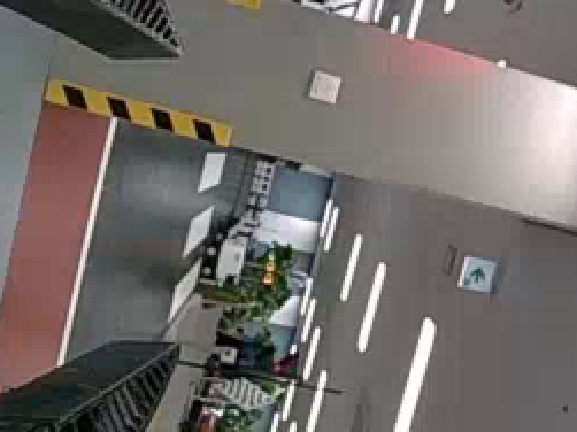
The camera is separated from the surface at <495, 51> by four hundred thirteen centimetres.
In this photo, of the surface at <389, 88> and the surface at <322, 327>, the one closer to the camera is the surface at <389, 88>.
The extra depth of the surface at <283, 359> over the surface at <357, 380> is one hundred thirty-nine centimetres.
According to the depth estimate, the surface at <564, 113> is two hundred twenty-three centimetres from the camera.
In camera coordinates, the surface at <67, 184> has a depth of two hundred ninety-two centimetres.
